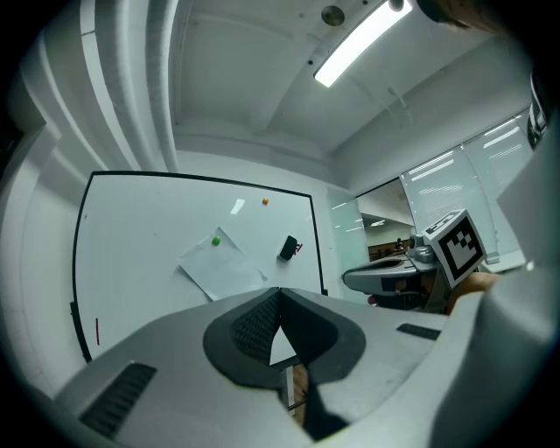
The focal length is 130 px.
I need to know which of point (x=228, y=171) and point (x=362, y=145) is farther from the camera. point (x=362, y=145)
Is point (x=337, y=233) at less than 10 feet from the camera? yep
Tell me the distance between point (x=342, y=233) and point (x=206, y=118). 9.2 feet
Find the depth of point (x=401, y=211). 6.4 feet
